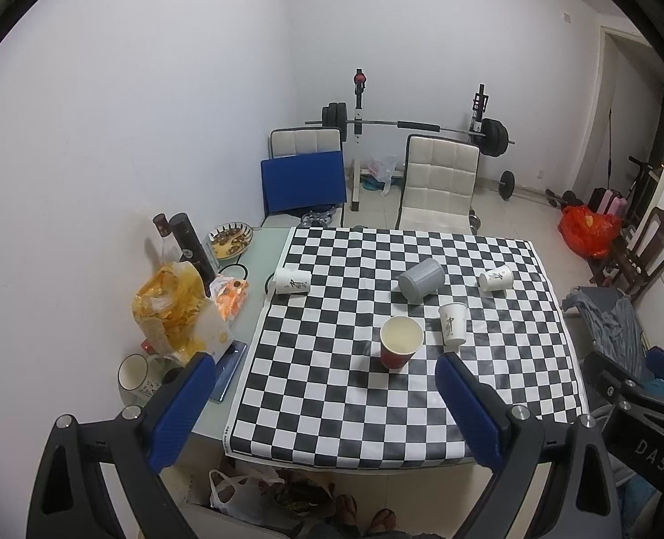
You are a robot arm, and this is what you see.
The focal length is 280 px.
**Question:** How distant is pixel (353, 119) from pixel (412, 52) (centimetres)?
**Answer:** approx 82.2 centimetres

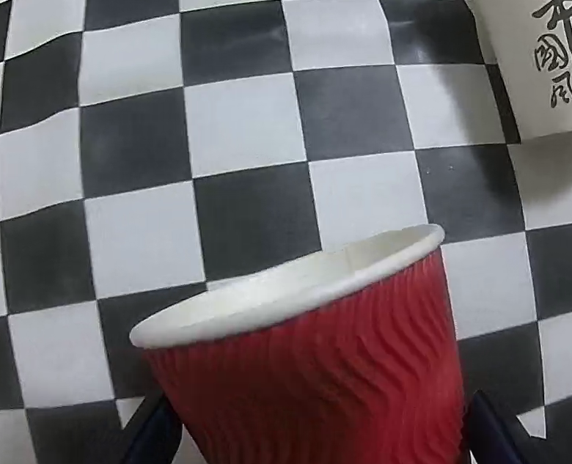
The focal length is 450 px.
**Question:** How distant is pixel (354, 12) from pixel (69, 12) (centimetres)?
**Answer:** approx 12.6 centimetres

